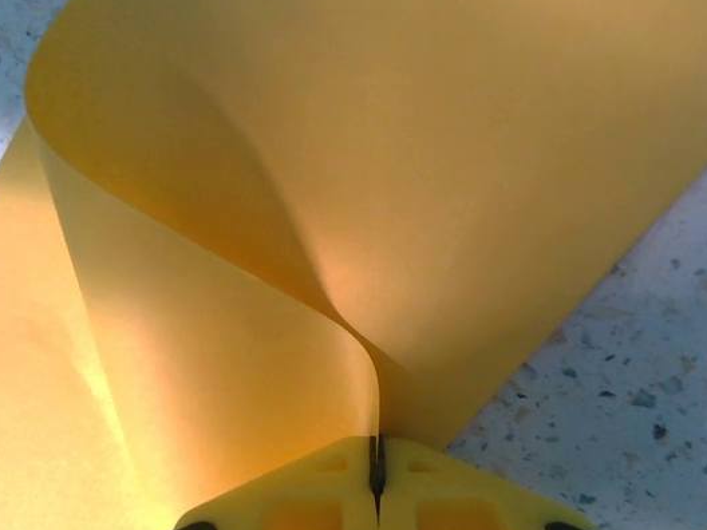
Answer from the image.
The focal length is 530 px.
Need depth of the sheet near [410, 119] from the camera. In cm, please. about 8 cm
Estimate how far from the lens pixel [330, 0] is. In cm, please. about 8 cm
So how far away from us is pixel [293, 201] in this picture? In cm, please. about 9 cm
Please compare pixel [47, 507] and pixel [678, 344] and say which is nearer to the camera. pixel [678, 344]
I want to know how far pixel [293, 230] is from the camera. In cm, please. about 9 cm
